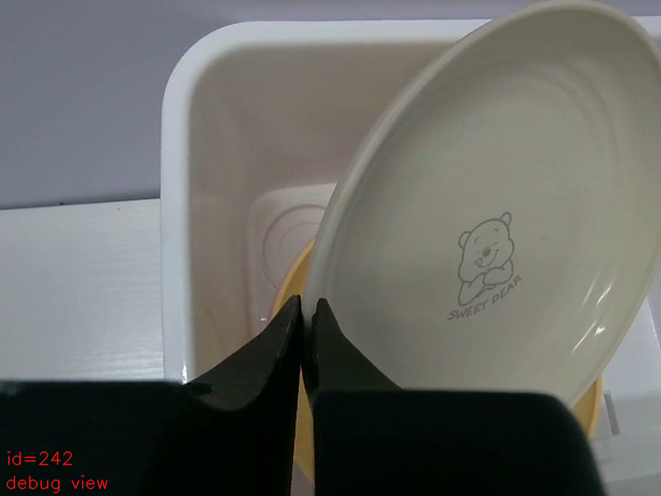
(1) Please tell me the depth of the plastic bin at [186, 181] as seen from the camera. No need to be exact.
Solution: around 179 millimeters
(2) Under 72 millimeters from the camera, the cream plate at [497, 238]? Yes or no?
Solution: no
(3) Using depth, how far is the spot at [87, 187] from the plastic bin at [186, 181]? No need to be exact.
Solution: around 175 millimeters
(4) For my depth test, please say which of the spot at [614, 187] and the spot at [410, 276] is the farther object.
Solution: the spot at [614, 187]
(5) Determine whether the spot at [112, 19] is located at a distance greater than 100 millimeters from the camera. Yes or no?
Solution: yes
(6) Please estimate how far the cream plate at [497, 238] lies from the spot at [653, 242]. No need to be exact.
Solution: around 85 millimeters
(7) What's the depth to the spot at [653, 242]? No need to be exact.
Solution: around 204 millimeters
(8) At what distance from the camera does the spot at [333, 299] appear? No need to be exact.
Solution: around 152 millimeters
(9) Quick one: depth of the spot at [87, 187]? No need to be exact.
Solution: around 311 millimeters
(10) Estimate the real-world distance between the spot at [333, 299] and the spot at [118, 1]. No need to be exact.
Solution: around 142 millimeters
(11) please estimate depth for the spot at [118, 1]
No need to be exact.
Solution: around 170 millimeters
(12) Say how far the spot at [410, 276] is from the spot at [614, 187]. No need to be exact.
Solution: around 105 millimeters
